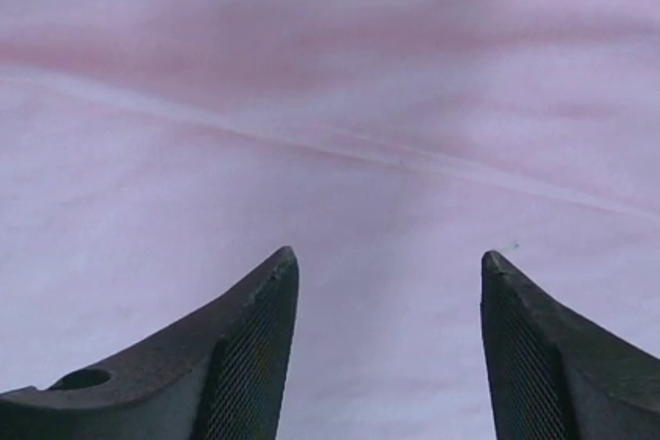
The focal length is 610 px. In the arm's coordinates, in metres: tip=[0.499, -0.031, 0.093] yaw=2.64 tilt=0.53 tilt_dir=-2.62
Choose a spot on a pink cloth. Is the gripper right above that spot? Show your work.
Pink cloth: at (196, 36)
Spot straight below the gripper: (322, 147)
Offset right in the image ≈ -0.040 m
Offset up in the image ≈ 0.042 m
Image right, in the arm's axes = (cos(yaw), sin(yaw)) = (cos(2.64), sin(2.64)) = (-0.877, 0.481)
Image up, in the arm's axes = (-sin(yaw), cos(yaw)) = (-0.481, -0.877)
Move = offset right * image right + offset up * image up = -0.040 * (-0.877, 0.481) + 0.042 * (-0.481, -0.877) = (0.015, -0.056) m
Target = tip + move = (0.499, -0.031) + (0.015, -0.056) = (0.514, -0.087) m
Distance to move = sqrt(0.015^2 + (-0.056)^2) = 0.058 m
Lined up (within 0.02 m)? 0.058 >= 0.02, so no
